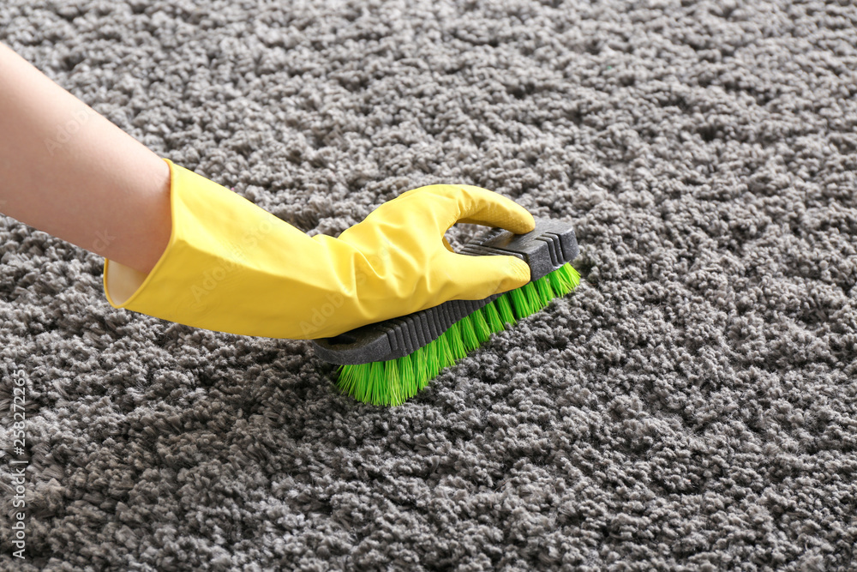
[INFO] distance from camera to the brush grip: 591 mm
[INFO] the yellow rubber glove depth estimate: 534 mm
[INFO] depth of the scrub brush: 593 mm
[INFO] the spot at pixel (186, 204) camera range: 508 mm
[INFO] the spot at pixel (162, 475) distance from viewpoint: 561 mm
